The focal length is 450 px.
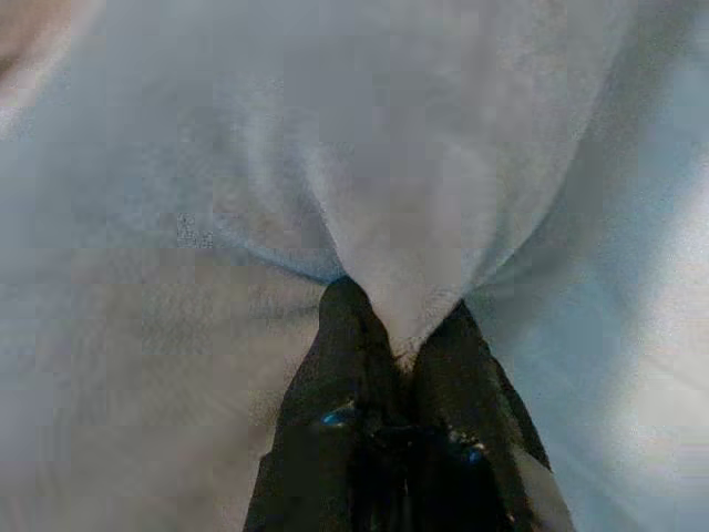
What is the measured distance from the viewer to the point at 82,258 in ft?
0.32

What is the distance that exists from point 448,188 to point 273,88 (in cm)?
4.2

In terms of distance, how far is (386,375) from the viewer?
0.07 meters

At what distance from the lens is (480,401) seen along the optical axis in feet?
0.21

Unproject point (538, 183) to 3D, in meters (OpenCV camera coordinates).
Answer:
(0.036, -0.015, 0.086)

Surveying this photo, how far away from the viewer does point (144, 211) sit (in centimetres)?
9.8

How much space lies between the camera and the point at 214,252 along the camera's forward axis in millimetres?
99

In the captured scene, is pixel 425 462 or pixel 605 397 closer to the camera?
pixel 425 462

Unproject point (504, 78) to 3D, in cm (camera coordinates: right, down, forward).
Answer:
(2.9, -3.6, 8.7)

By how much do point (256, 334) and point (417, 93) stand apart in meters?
0.06

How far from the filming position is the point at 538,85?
0.09 metres

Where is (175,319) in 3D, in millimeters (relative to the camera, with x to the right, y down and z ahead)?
(-38, 12, 97)

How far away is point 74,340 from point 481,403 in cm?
8.2

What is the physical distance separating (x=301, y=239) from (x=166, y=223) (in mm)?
30

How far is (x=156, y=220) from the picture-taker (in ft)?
0.32

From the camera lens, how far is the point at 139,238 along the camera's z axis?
9.8cm

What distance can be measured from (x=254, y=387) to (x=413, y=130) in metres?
0.06

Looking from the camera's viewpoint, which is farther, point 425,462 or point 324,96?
point 324,96

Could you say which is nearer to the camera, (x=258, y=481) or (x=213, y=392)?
(x=258, y=481)

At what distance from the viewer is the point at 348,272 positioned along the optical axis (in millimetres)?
83

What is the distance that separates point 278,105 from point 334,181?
20 millimetres
